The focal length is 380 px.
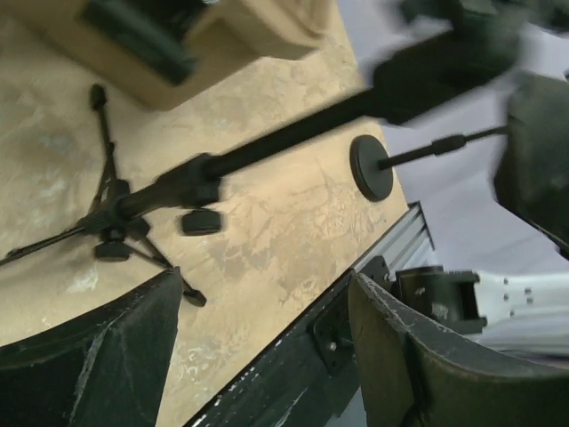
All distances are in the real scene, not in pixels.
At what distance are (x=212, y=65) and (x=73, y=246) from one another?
163mm

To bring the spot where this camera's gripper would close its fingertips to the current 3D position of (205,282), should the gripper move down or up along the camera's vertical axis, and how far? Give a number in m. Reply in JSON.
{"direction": "down", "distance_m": 0.037}

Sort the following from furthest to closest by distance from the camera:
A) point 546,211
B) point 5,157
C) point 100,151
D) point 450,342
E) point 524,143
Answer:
point 100,151 > point 5,157 > point 546,211 > point 524,143 > point 450,342

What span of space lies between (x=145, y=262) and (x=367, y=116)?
0.25 metres

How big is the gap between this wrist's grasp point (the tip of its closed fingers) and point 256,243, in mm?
259

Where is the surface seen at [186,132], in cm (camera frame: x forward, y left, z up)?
(36.7, 9.4, 7.8)

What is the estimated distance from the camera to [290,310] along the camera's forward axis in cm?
42.3

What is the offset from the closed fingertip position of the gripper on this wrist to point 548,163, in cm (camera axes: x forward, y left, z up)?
(1.2, -11.9, 4.7)

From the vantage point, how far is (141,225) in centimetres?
24.9

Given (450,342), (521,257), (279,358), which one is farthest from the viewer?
(521,257)

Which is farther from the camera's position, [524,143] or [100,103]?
[100,103]

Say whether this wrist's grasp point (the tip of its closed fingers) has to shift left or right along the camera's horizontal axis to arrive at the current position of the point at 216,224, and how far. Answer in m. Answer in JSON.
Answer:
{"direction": "left", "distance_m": 0.024}

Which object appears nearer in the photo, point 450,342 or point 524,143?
point 450,342

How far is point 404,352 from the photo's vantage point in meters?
0.08

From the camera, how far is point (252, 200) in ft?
1.36

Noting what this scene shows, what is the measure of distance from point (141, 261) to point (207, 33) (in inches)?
7.09

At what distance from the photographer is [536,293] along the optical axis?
40.1 cm

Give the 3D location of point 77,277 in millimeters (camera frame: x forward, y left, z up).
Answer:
(271, 148, -45)

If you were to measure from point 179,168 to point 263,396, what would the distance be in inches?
10.64

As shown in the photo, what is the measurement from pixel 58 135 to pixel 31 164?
0.03 m

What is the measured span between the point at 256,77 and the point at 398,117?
0.38 m

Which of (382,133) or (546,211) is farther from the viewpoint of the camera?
(382,133)

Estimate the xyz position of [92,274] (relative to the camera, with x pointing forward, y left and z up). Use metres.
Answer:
(0.279, 0.141, -0.045)

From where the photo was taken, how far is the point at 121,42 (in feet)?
0.55

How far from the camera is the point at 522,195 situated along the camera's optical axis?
0.17m

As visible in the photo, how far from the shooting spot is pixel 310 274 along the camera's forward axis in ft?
1.51

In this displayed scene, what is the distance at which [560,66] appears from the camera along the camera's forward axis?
53.2cm
